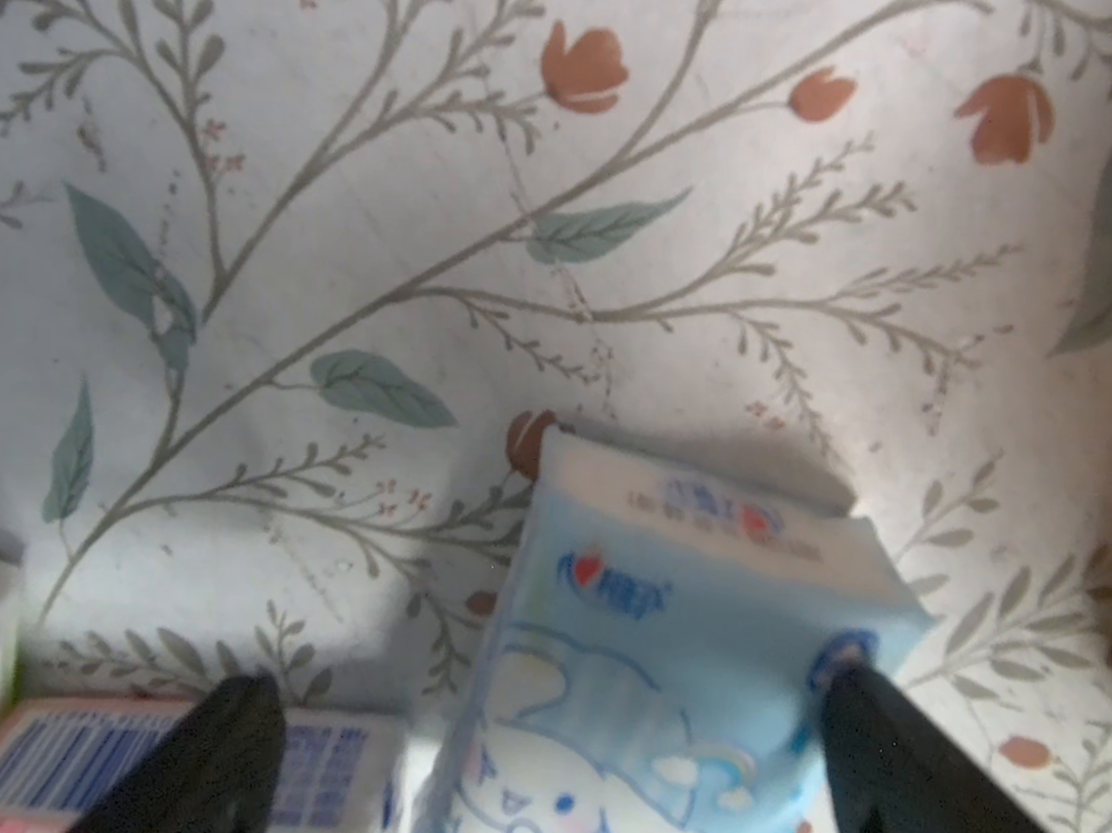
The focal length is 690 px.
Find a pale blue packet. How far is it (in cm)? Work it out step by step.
Pixel: (626, 782)
Endpoints: (476, 669), (818, 784)
Apparent span = √((818 − 476)² + (784 − 669)²) = 361 px
True span ≈ 4.9 cm
Distance = focal length × true span / apparent span = 690 × 4.9 / 361 = 9.4 cm
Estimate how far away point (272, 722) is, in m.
0.10
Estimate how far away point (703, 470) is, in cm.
10.7
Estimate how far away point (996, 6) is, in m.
0.09
